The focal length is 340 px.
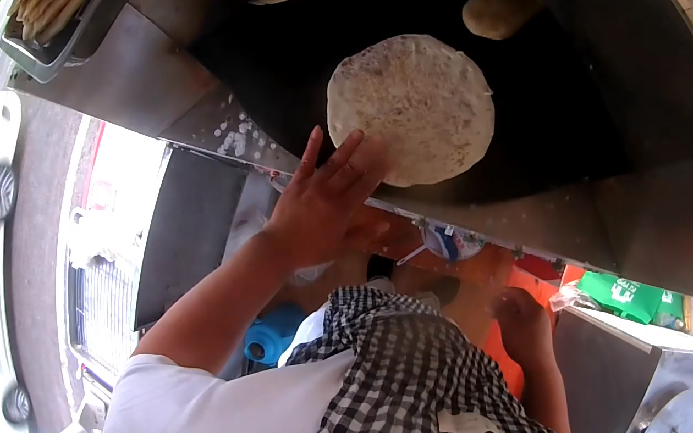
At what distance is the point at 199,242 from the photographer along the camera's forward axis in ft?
2.595

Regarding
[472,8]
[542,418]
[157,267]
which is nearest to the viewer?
[542,418]

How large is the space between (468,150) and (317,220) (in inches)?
8.00

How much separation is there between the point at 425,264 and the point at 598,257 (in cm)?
77.3

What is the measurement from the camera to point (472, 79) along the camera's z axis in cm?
39.9

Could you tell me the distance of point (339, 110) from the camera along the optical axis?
1.403 ft

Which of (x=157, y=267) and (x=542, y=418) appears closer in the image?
(x=542, y=418)

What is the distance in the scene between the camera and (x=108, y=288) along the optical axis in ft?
2.337

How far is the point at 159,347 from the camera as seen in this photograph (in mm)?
308

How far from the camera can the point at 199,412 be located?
18.8cm

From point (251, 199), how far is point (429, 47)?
0.730 meters

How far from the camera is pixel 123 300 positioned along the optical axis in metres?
0.711

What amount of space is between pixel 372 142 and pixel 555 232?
0.938 feet

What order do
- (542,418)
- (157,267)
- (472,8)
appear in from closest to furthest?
1. (542,418)
2. (472,8)
3. (157,267)

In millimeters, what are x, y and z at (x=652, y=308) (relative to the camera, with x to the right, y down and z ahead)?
(1306, 400, 981)

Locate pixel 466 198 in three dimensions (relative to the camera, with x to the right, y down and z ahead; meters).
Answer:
(0.161, -0.025, 0.438)

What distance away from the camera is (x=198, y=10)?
13.51 inches

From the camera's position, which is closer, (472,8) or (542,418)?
(542,418)

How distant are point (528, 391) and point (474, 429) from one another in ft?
0.828

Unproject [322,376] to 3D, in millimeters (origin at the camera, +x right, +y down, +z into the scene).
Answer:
(-22, 121, 240)

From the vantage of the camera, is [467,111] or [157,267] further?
[157,267]

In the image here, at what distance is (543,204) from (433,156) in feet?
0.577

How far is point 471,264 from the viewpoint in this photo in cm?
111.3
